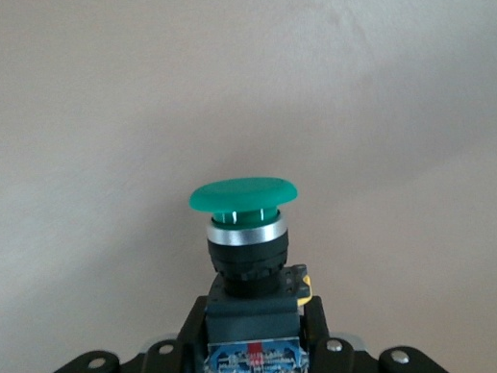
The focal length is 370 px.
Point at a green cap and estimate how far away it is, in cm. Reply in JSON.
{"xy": [243, 202], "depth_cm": 12.9}
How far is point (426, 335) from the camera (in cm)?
31.3
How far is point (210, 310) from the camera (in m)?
0.130
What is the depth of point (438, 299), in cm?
30.5
